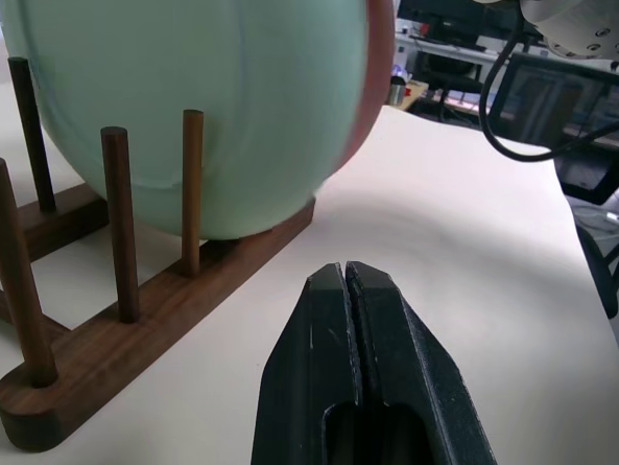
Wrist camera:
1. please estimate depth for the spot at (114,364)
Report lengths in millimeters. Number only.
148
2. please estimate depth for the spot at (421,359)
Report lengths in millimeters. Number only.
66
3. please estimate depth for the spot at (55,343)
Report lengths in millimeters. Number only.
148
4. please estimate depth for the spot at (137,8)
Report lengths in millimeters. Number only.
160
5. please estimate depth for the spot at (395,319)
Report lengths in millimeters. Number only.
73
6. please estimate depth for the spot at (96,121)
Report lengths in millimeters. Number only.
192
